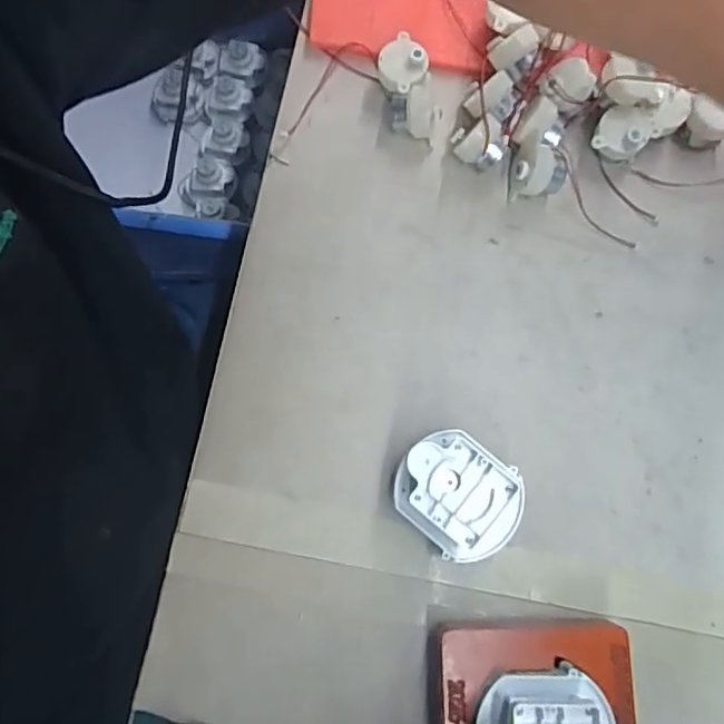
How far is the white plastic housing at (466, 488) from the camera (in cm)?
34.9
